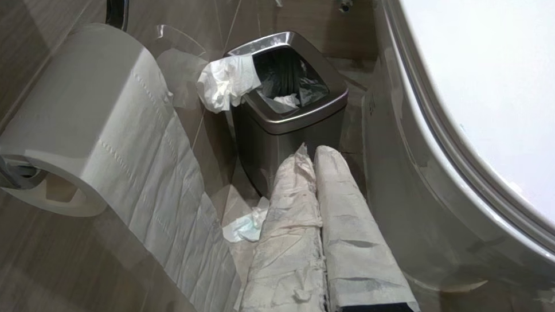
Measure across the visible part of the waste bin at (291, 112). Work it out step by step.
Physical span: about 22.6 cm
Opposite edges: (232, 121), (346, 104)
Span in pixels = sqrt((346 - 232)^2 + (121 - 104)^2) = 115 px
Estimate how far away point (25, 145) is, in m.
0.182
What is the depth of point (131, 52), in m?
0.231
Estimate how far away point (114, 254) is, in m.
0.417
